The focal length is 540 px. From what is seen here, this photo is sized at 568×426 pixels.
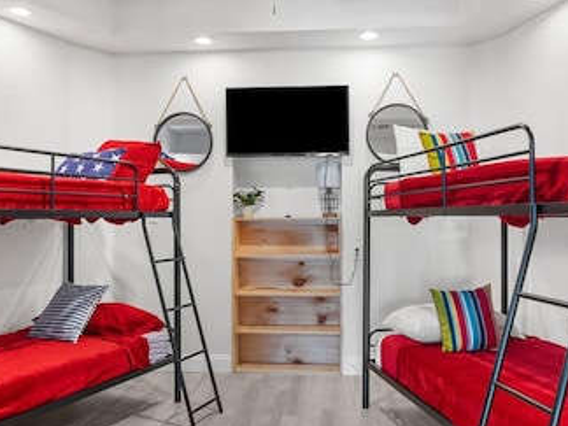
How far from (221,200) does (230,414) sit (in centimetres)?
159

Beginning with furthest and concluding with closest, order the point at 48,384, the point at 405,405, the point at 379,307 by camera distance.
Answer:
the point at 379,307 > the point at 405,405 > the point at 48,384

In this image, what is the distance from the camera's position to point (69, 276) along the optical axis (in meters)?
3.90

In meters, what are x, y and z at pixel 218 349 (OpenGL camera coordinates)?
(-0.50, -1.04, -4.18)

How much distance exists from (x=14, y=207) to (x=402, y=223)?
2638 millimetres

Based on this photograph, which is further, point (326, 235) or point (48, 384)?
point (326, 235)

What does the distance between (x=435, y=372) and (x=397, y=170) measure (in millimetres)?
1716

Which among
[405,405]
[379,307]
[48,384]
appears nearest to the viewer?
[48,384]

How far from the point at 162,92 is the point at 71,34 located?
0.75 metres

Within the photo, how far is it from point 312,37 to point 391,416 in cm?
257

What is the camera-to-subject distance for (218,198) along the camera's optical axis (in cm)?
416

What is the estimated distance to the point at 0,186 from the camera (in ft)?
7.72

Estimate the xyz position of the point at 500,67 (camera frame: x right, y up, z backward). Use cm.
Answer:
(154, 103, -379)

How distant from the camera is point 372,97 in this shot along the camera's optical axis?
13.3 ft

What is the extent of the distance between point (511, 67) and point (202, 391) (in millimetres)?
3055

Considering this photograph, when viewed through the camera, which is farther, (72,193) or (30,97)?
(30,97)

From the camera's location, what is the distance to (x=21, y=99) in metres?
3.65

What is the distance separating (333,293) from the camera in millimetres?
3982

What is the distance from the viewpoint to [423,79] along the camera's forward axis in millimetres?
4043

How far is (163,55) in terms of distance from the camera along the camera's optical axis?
168 inches

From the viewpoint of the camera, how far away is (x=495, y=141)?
379 centimetres

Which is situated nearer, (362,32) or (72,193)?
(72,193)

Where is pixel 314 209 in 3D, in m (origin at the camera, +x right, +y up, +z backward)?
(0.24, 0.03, -4.17)
